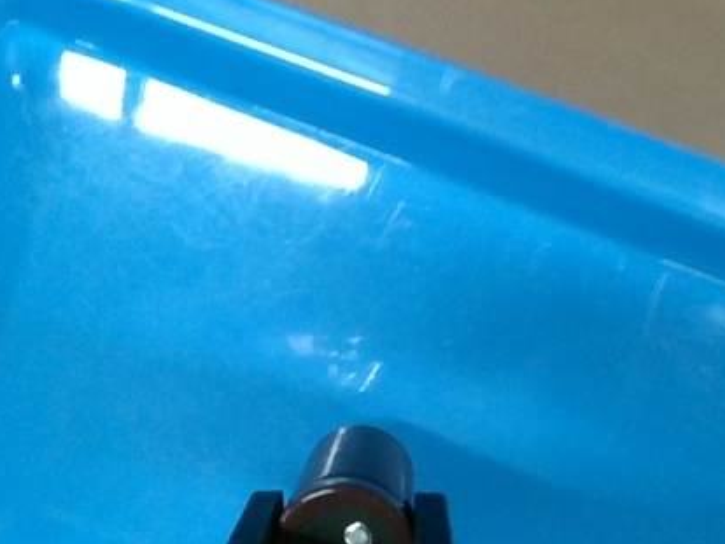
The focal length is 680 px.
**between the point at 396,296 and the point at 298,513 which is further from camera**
The point at 396,296 is the farther one.

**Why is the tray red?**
The tray isn't red; it is blue.

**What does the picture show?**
It shows the inside of a shiny, scuffed blue plastic tray with bright light reflections, a brown surface beyond its edge, and a dark rounded part at the bottom.

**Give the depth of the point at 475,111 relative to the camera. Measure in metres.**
Close to 0.164 m.

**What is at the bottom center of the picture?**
It is a dark, rounded cylindrical part with black pieces on either side, likely part of the gripper.

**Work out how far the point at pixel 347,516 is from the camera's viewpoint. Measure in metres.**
0.151 m or so.

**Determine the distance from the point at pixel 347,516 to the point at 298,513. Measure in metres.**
approx 0.011 m

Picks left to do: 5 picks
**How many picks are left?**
There are 5 picks left.

